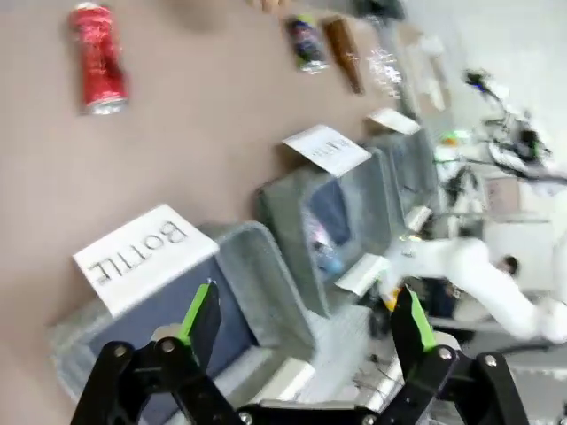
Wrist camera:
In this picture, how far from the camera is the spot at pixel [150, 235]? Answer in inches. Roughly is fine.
13 in
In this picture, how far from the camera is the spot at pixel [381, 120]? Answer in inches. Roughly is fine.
30 in
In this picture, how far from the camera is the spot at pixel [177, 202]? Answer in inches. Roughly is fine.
16 in
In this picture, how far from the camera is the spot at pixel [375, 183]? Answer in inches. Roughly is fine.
25 in
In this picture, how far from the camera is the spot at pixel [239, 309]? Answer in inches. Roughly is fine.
18 in
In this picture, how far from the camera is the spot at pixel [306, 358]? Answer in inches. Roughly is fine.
17 in
